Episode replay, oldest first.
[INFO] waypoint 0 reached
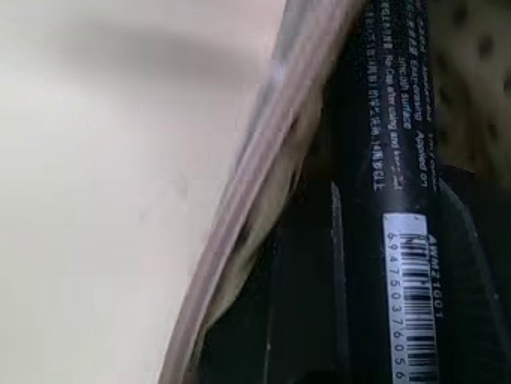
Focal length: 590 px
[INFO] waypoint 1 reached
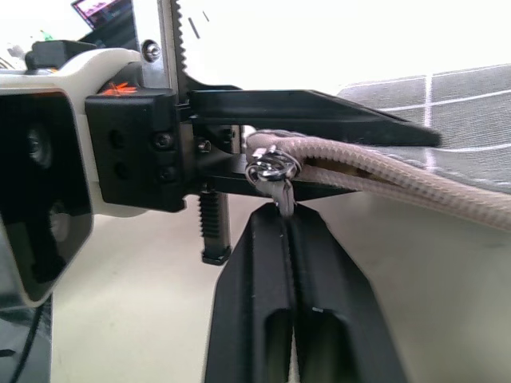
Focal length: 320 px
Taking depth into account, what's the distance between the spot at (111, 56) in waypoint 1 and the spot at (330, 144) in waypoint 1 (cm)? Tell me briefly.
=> roughly 7.6 centimetres
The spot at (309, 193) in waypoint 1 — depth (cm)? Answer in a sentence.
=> The spot at (309, 193) in waypoint 1 sits about 9.0 centimetres away.
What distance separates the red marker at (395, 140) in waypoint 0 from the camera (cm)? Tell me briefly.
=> Somewhere near 7.9 centimetres.
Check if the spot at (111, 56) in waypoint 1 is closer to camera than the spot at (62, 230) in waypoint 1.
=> nope
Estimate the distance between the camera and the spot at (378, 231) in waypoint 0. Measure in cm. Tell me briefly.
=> Estimated at 7.6 centimetres.
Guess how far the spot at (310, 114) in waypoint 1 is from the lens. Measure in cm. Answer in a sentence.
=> Its depth is about 8.7 centimetres.
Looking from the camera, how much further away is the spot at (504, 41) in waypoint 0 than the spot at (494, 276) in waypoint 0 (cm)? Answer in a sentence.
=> The spot at (504, 41) in waypoint 0 sits 2.4 centimetres further back.
